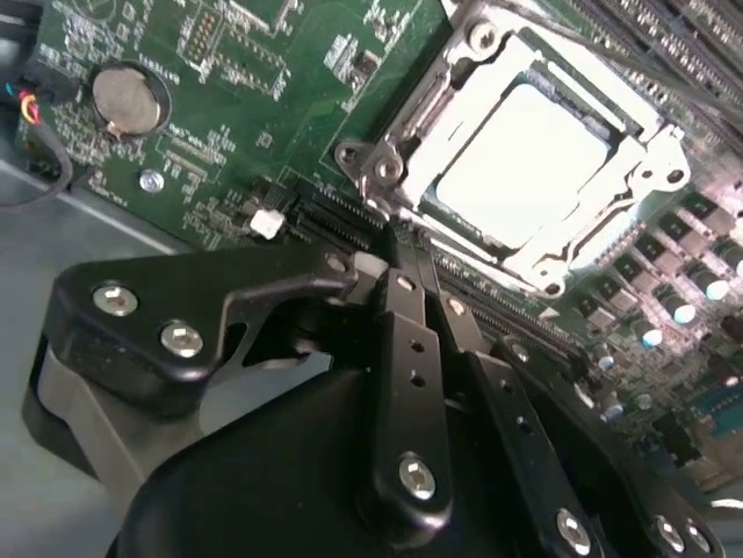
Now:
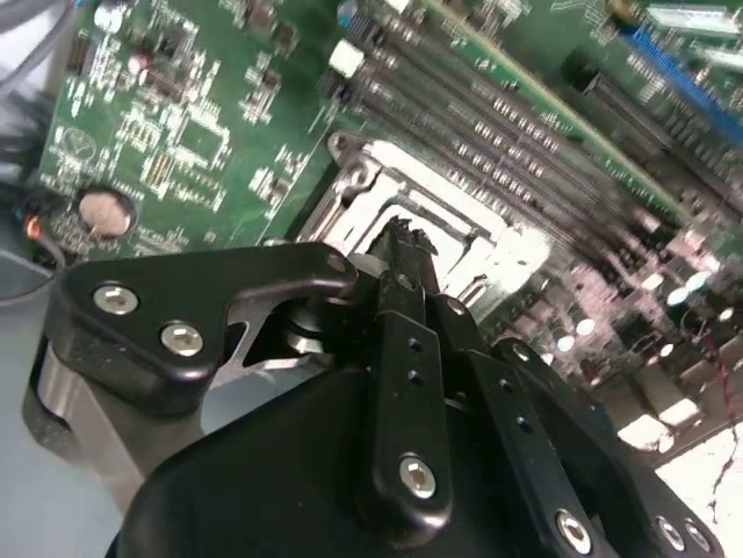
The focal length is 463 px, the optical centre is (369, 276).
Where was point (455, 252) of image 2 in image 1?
[596, 157]
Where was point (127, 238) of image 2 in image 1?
[154, 142]
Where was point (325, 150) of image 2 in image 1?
[435, 4]
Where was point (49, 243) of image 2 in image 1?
[51, 138]
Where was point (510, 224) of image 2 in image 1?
[666, 122]
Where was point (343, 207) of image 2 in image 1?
[452, 89]
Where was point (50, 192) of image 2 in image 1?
[53, 71]
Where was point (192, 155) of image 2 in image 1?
[249, 13]
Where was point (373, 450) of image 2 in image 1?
on the gripper
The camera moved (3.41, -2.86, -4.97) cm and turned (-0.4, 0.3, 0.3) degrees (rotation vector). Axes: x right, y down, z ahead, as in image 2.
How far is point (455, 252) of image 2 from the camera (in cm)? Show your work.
Same point in image 1: (596, 157)
Lens distortion: small
With the camera's turn undone = (596, 157) rotated by (0.4, -0.3, -0.3) degrees = (593, 153)
Shift in x = 593 - 455 = 138 px
Pixels from centre = 593 - 369 = 224 px
Depth = (focal length * move right - pixels from centre * move ahead) / shift = (463 * 3.41 - 224 * (-4.97)) / 138 = (1578.83 - (-1113.28)) / 138 = 2692.11 / 138 = 19.5 cm
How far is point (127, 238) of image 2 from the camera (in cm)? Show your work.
Same point in image 1: (154, 142)
Lens distortion: small
With the camera's turn undone = (154, 142) rotated by (0.4, -0.3, -0.3) degrees = (150, 139)
Shift in y = 139 - 238 = -99 px
Pixels from centre = 139 - 276 = -137 px
Depth = (focal length * move down - pixels from centre * move ahead) / shift = (463 * (-2.86) - (-137) * (-4.97)) / (-99) = (-1324.18 - 680.89) / (-99) = -2005.07 / (-99) = 20.3 cm
